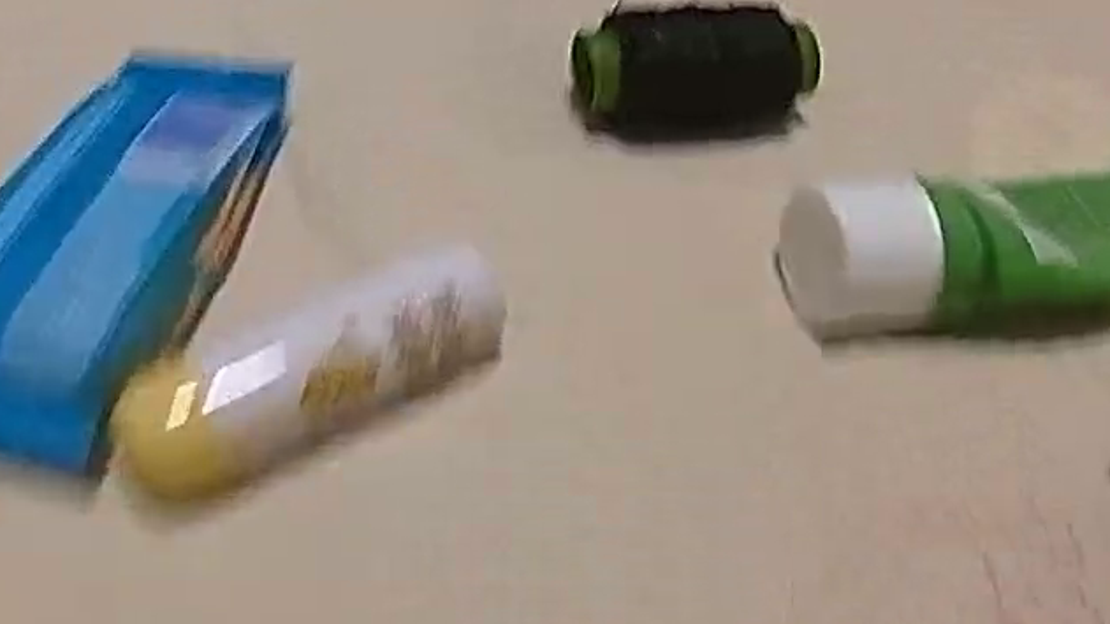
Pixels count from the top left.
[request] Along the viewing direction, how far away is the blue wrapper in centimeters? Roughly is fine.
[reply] 17
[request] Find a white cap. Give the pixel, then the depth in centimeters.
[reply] x=861, y=257, 18 centimeters
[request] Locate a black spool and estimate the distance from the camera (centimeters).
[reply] x=690, y=78, 21 centimeters
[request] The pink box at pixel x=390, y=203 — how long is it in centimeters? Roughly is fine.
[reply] Not found.
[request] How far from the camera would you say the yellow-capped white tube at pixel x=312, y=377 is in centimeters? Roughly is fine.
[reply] 17
